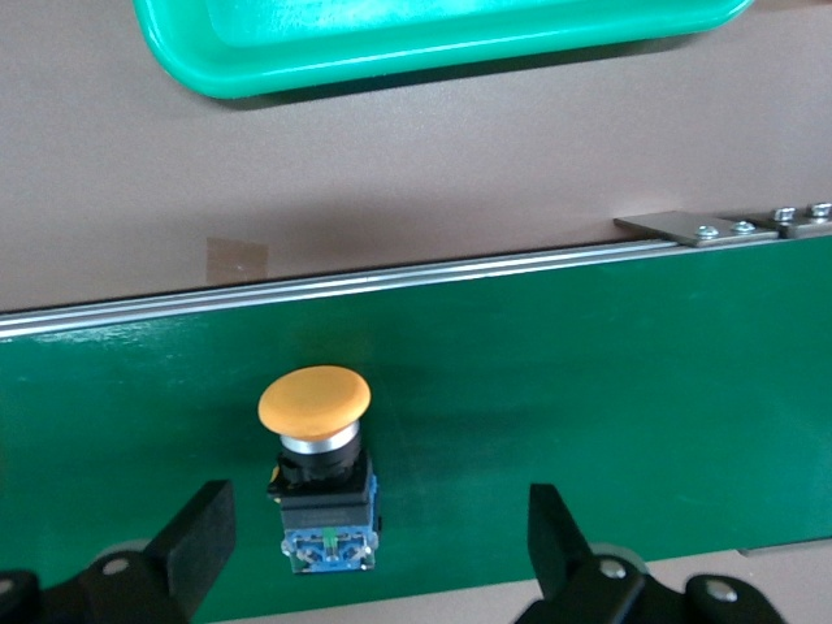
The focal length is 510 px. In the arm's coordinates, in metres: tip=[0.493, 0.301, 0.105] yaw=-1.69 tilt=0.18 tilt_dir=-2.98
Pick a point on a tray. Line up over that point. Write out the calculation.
Tray: at (238, 48)
Going straight down, the gripper lands at: (386, 431)
Offset right in the image ~ -0.058 m
Offset up in the image ~ 0.152 m
Image right, in the arm's axes = (cos(yaw), sin(yaw)) = (cos(-1.69), sin(-1.69)) = (-0.119, -0.993)
Image up, in the arm's axes = (-sin(yaw), cos(yaw)) = (0.993, -0.119)
Move = offset right * image right + offset up * image up = -0.058 * (-0.119, -0.993) + 0.152 * (0.993, -0.119) = (0.158, 0.040) m
New position = tip + move = (0.493, 0.301) + (0.158, 0.040) = (0.651, 0.341) m
Distance to move = sqrt(0.158**2 + 0.040**2) = 0.163 m
Already lined up (within 0.02 m)? 0.163 >= 0.02, so no
